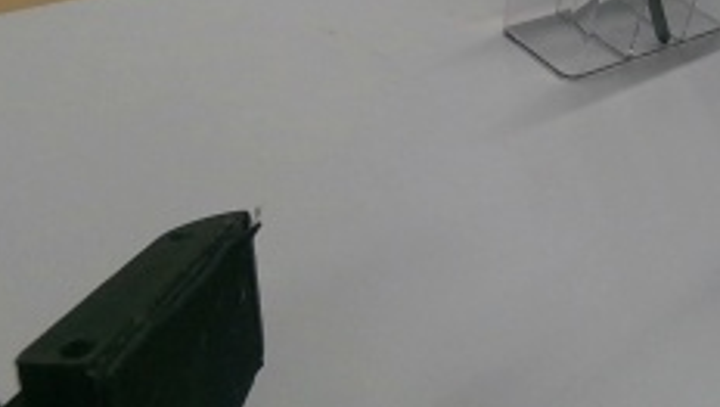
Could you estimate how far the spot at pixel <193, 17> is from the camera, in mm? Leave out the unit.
373
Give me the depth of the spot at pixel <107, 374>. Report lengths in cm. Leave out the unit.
6.5
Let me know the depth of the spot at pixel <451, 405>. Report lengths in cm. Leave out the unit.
20.1
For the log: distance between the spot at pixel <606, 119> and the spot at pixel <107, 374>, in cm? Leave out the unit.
28.1
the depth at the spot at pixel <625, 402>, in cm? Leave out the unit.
19.8
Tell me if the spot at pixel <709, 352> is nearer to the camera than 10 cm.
No
